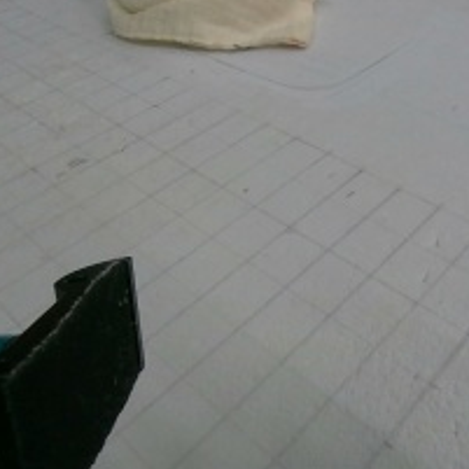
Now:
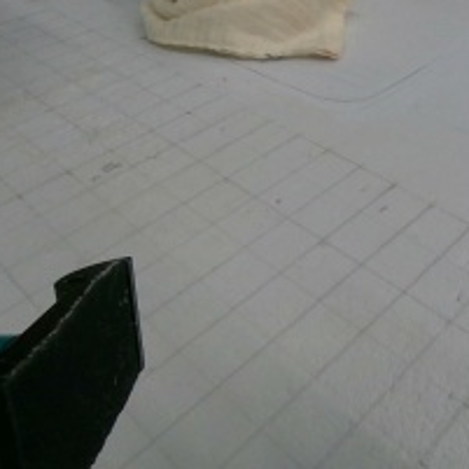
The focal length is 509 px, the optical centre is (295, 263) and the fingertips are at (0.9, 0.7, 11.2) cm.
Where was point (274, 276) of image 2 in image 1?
[241, 264]
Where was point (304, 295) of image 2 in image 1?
[270, 282]
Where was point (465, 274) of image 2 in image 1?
[431, 255]
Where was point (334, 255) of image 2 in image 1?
[301, 242]
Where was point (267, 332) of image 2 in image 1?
[233, 320]
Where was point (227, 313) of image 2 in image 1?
[193, 303]
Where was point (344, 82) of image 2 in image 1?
[312, 70]
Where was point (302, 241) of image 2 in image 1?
[268, 229]
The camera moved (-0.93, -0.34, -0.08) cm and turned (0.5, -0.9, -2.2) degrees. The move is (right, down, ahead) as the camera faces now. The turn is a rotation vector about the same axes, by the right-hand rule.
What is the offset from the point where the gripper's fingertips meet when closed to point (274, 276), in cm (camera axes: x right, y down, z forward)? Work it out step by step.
In image 1: (241, 264)
Lens distortion: small
Without the rotation = (241, 264) rotated by (-0.5, 0.9, 2.2) degrees = (249, 267)
Shift in x = 249 − 274 = -25 px
Pixels from centre = 249 − 295 = -46 px
Depth = (focal length × move right − pixels from centre × move ahead) ÷ shift = (509 × (-0.93) − (-46) × (-0.08)) ÷ (-25) = (-473.37 − 3.68) ÷ (-25) = -477.05 ÷ (-25) = 19.1 cm
Right of the camera = (x − centre x) × depth ÷ focal length = (274 − 295) × 19.1 ÷ 509 = -0.8 cm
Down from the camera = (y − centre y) × depth ÷ focal length = (276 − 263) × 19.1 ÷ 509 = 0.5 cm
Offset = (right, down, depth) − fingertips = (-0.8, 0.5, 19.1) − (0.9, 0.7, 11.2) = (-1.7, -0.2, 7.9) cm
If I closed now, would that point be between the fingertips? no
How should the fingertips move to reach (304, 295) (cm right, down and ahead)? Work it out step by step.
In image 1: (270, 282)
Lens distortion: small
Without the rotation = (270, 282) rotated by (-0.5, 0.9, 2.2) degrees = (277, 286)
Shift in x = 277 − 304 = -27 px
Pixels from centre = 277 − 295 = -18 px
Depth = (focal length × move right − pixels from centre × move ahead) ÷ shift = (509 × (-0.93) − (-18) × (-0.08)) ÷ (-27) = (-473.37 − 1.44) ÷ (-27) = -474.81 ÷ (-27) = 17.6 cm
Right of the camera = (x − centre x) × depth ÷ focal length = (304 − 295) × 17.6 ÷ 509 = 0.3 cm
Down from the camera = (y − centre y) × depth ÷ focal length = (295 − 263) × 17.6 ÷ 509 = 1.1 cm
Offset = (right, down, depth) − fingertips = (0.3, 1.1, 17.6) − (0.9, 0.7, 11.2) = (-0.6, 0.4, 6.4) cm
If I closed now, would that point be between the fingertips? no
